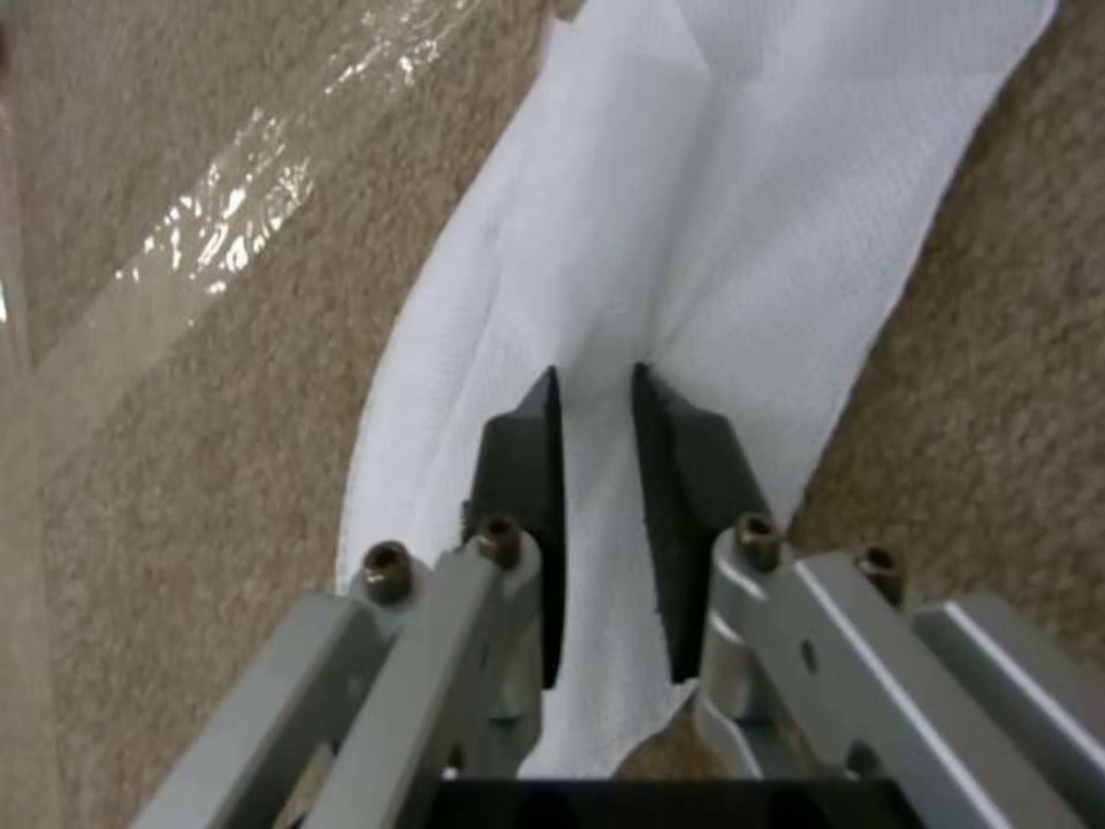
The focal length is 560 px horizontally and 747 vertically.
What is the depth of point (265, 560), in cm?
16.3
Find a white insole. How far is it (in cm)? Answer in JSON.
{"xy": [715, 229], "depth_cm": 12.1}
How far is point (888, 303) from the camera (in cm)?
10.8
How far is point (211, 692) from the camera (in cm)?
16.5
